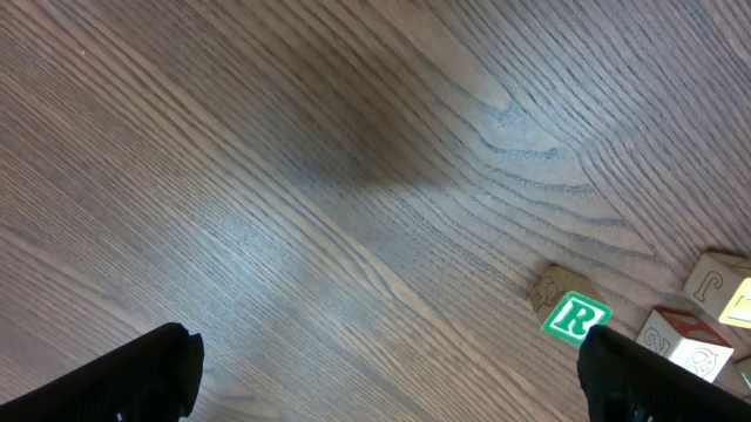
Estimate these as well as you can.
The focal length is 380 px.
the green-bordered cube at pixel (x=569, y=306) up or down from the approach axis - Down.
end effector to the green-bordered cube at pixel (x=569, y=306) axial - 98 millimetres.
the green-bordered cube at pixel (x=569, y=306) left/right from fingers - Right by 109 millimetres.
